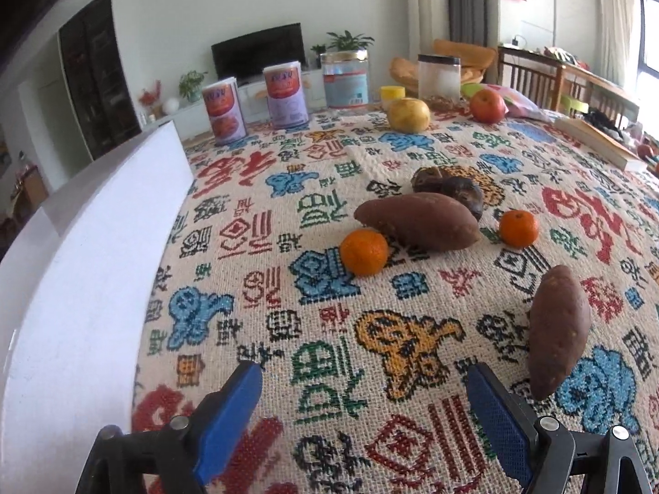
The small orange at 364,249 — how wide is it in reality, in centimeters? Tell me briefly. The small orange at 364,249 is approximately 3.1 centimeters in width.
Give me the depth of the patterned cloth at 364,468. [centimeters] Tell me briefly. The estimated depth of the patterned cloth at 364,468 from the camera is 11.2 centimeters.
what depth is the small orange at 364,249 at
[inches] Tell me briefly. The estimated depth of the small orange at 364,249 from the camera is 7.0 inches.
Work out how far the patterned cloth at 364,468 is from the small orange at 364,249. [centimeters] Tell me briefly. Between the patterned cloth at 364,468 and the small orange at 364,249, the distance is 12.6 centimeters.
